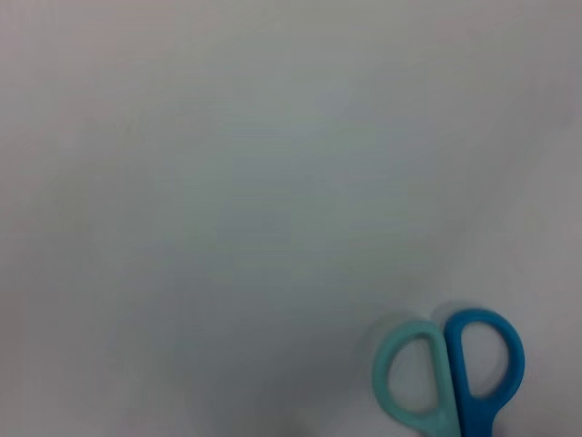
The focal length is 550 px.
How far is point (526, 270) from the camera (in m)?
0.19
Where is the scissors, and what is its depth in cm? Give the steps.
Position in the image: (467, 416)
Edges: (372, 372), (523, 372)
Apparent span = 523 - 372 = 151 px
Physical span ~ 5.2 cm
Depth = focal length * physical span / apparent span = 550 * 5.2 / 151 = 18.9 cm
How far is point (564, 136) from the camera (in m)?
0.19
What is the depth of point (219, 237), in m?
0.18
